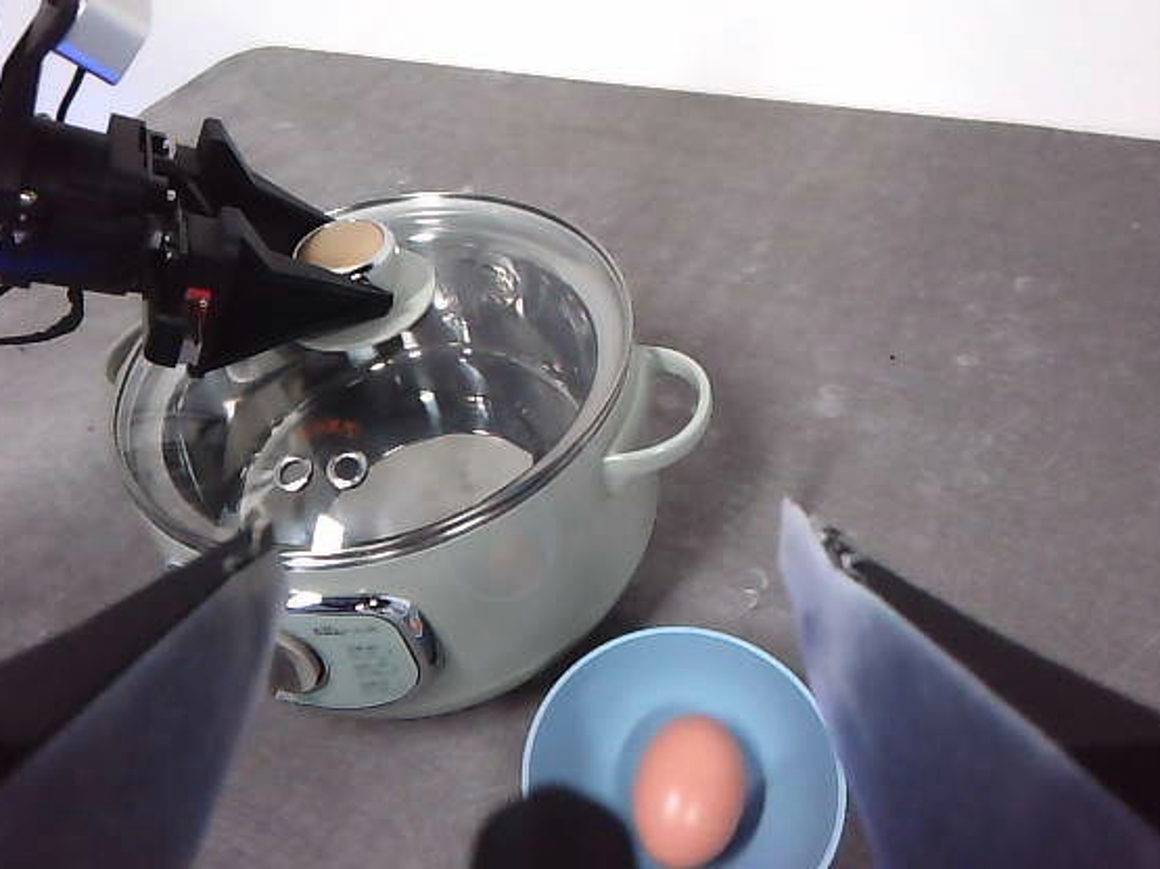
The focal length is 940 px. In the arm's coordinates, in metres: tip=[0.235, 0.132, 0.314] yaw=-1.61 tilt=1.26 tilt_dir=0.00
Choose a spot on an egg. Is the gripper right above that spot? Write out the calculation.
Egg: at (690, 790)
Going straight down, the gripper lands: below the picture
Error right in the picture ≈ 0.032 m
Error up in the picture ≈ 0.091 m
Picture right, in the arm's axes = (cos(yaw), sin(yaw)) = (cos(-1.61), sin(-1.61)) = (-0.039, -0.999)
Picture up, in the arm's axes = (-sin(yaw), cos(yaw)) = (0.999, -0.039)
Move = error right * picture right + error up * picture up = 0.032 * (-0.039, -0.999) + 0.091 * (0.999, -0.039) = (0.090, -0.036) m
Goal = tip + move = (0.235, 0.132) + (0.090, -0.036) = (0.325, 0.096) m
Length of the move = sqrt(0.090^2 + (-0.036)^2) = 0.097 m
Lined up (within 0.02 m)? 0.097 >= 0.02, so no
